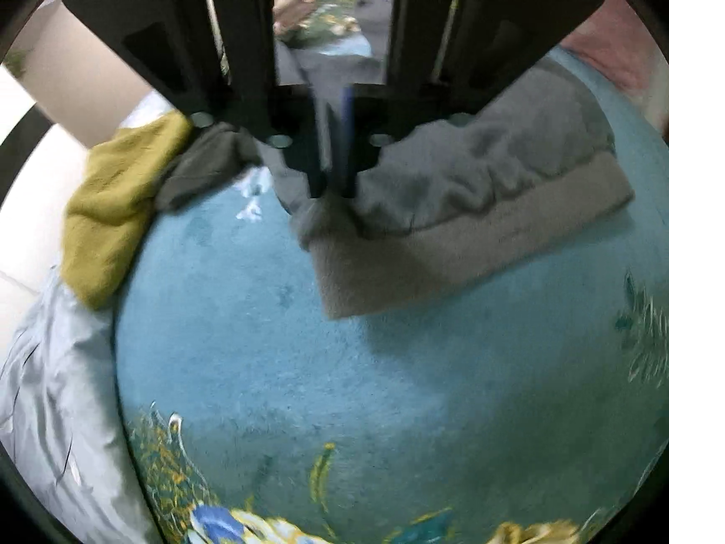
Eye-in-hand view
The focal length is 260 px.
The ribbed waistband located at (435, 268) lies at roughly 13.1 cm from the camera.
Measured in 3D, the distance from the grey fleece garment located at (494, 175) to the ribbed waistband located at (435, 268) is 7.2 cm.
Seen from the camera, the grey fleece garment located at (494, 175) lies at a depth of 13.2 cm.
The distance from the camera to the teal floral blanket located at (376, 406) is 11.4 cm.
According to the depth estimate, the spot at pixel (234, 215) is 19.0 cm from the camera.
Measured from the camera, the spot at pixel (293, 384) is 13.0 cm away.
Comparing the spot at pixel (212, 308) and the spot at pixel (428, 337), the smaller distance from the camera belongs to the spot at pixel (428, 337).
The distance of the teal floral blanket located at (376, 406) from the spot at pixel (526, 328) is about 8.6 cm.
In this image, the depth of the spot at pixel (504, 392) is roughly 9.6 cm.
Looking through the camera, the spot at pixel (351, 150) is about 9.0 cm away.
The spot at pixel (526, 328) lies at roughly 10.3 cm from the camera.
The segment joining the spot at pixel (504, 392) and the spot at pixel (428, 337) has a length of 5.2 cm.
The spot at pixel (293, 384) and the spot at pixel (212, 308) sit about 8.1 cm from each other.
